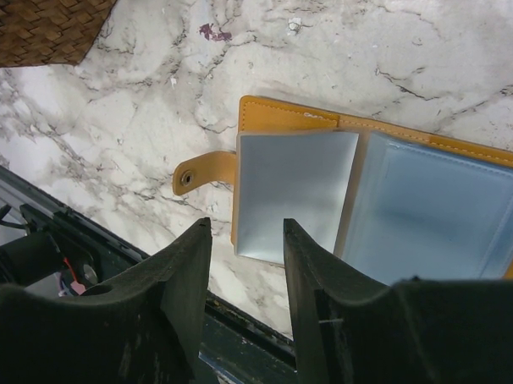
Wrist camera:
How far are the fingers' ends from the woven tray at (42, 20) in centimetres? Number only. 19.7
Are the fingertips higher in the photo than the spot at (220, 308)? yep
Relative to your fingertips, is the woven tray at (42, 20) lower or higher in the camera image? higher
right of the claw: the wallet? yep
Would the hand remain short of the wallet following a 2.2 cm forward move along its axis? nope
